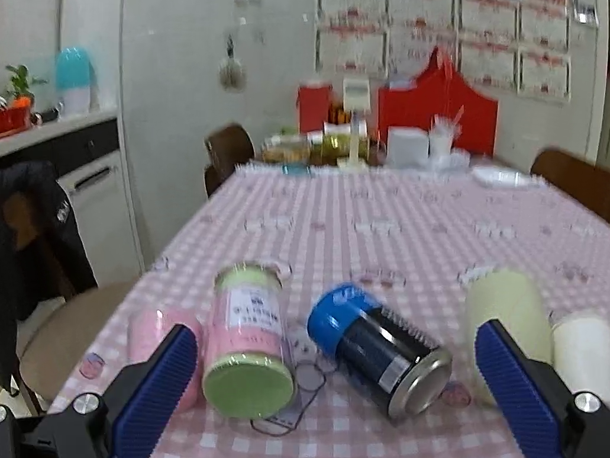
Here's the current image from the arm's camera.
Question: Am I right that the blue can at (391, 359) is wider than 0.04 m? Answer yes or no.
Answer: yes

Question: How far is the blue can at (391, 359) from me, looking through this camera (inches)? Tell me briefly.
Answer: The depth of the blue can at (391, 359) is 9.3 in.

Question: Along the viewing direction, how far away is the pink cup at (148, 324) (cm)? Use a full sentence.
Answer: The range from the camera to the pink cup at (148, 324) is 25.3 cm.

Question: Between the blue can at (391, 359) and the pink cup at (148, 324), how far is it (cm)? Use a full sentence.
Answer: The estimated distance from the blue can at (391, 359) to the pink cup at (148, 324) is 18.6 cm.

